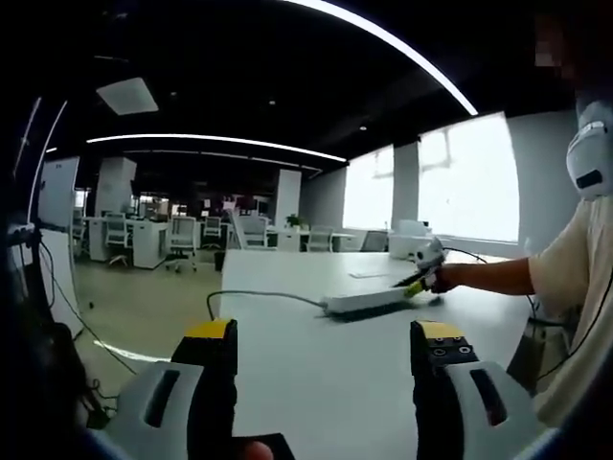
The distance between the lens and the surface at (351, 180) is 16.3 ft.
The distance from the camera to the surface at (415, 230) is 4.8 ft.
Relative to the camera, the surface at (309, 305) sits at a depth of 1.4 ft.
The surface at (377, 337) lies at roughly 1.0 ft from the camera.
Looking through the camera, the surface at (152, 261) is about 7.9 ft away.
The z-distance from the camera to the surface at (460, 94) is 4.9 ft.
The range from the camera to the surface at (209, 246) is 16.4 ft.
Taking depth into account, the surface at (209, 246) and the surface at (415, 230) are 17.2 ft apart.
